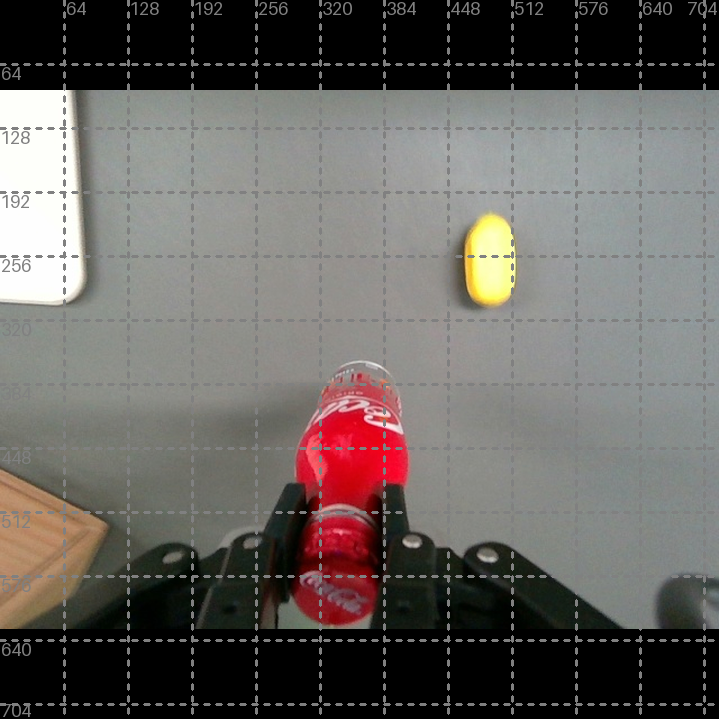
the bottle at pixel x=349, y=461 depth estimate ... 155 millimeters.
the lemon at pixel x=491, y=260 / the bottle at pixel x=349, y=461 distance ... 323 millimeters.
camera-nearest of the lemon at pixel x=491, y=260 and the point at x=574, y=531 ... The lemon at pixel x=491, y=260.
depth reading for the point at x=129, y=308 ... 468 millimeters.
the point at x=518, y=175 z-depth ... 448 millimeters.
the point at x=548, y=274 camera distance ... 467 millimeters.
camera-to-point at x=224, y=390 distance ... 489 millimeters.
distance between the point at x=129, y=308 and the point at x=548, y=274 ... 457 millimeters.
